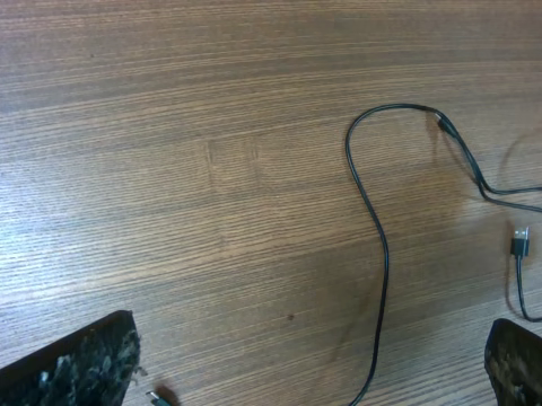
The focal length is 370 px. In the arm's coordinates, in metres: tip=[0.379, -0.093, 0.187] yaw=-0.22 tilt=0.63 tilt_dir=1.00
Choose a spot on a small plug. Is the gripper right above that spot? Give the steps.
Small plug: pixel (521, 240)
Where the gripper would land: (252, 279)
Gap right in the image ≈ 0.257 m
Gap up in the image ≈ 0.034 m
Image right, in the arm's axes = (cos(yaw), sin(yaw)) = (cos(-0.22), sin(-0.22)) = (0.976, -0.218)
Image up, in the arm's axes = (-sin(yaw), cos(yaw)) = (0.218, 0.976)
Move = gap right * image right + gap up * image up = 0.257 * (0.976, -0.218) + 0.034 * (0.218, 0.976) = (0.258, -0.023) m
Goal = tip + move = (0.379, -0.093) + (0.258, -0.023) = (0.637, -0.116) m
Distance to move = sqrt(0.258^2 + (-0.023)^2) = 0.259 m
Lined up (within 0.02 m)? 0.259 >= 0.02, so no
